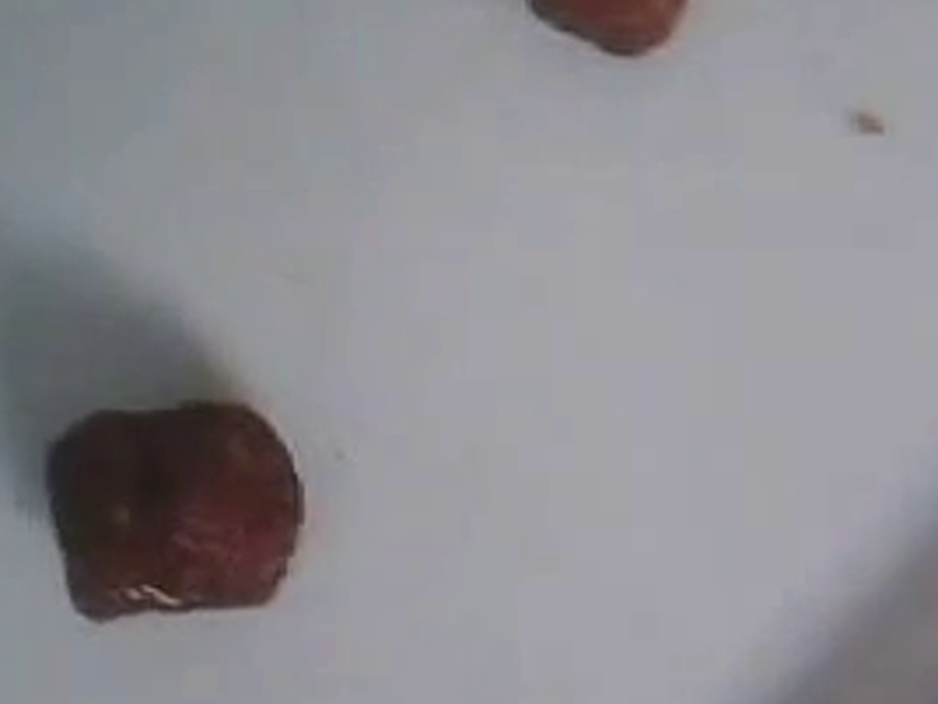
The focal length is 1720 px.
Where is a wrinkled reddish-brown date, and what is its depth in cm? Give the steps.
Position in the image: (176, 509)
Endpoints: (53, 519), (301, 499)
Apparent size = √((301 − 53)² + (519 − 499)²) = 249 px
True size ≈ 2.7 cm
Distance from the camera = focal length × true size ÷ apparent size = 1720 × 2.7 ÷ 249 = 18.7 cm
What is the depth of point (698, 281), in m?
0.205
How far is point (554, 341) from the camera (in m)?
0.207
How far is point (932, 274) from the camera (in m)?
0.203
